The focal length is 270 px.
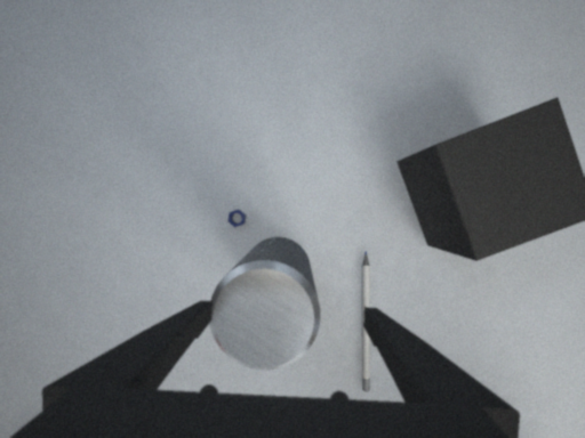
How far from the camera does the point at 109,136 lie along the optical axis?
0.886 ft

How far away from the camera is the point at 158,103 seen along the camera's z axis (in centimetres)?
26.7

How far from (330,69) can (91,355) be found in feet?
1.27

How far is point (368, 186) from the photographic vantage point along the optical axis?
0.27 meters

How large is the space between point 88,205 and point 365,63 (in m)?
0.31

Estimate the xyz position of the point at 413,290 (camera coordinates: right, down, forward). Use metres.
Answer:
(0.124, 0.073, 0.273)

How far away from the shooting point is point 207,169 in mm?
270

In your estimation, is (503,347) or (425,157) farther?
(503,347)

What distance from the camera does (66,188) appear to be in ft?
0.90

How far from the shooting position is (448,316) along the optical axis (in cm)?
27.4

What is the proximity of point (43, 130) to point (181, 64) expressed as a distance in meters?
0.16

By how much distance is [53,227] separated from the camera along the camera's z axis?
27.6 centimetres

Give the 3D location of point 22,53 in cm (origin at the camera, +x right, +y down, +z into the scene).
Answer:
(-27.1, -16.7, 26.7)

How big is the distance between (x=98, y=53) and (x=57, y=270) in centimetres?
22.7

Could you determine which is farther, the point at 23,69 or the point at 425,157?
the point at 23,69

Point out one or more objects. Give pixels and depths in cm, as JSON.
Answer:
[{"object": "can", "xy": [267, 306], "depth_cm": 15.2}, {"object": "pen", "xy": [365, 338], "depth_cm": 26.9}, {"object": "box", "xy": [498, 184], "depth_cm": 19.2}, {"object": "nut", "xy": [242, 218], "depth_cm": 26.4}]

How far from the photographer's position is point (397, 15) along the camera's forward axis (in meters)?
0.26

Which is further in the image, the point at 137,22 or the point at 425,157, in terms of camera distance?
the point at 137,22
